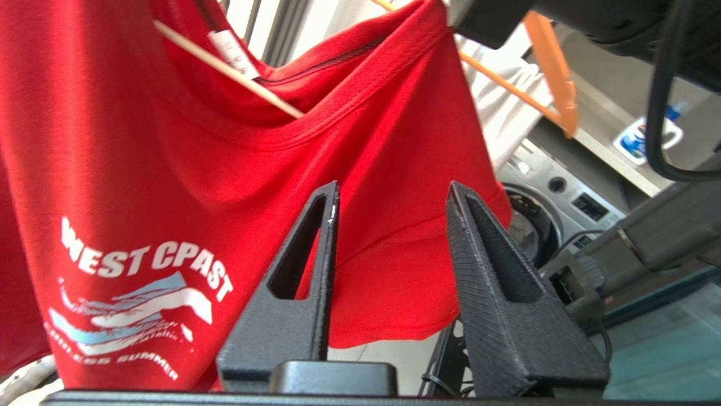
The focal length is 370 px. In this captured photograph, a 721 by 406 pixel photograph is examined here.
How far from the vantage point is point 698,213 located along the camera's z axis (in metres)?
0.330

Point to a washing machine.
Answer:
(562, 198)

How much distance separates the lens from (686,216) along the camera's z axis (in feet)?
1.108

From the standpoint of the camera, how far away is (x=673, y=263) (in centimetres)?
35.6

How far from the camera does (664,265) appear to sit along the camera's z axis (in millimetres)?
360

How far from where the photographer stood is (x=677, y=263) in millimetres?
358

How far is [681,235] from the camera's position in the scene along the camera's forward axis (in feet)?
1.121
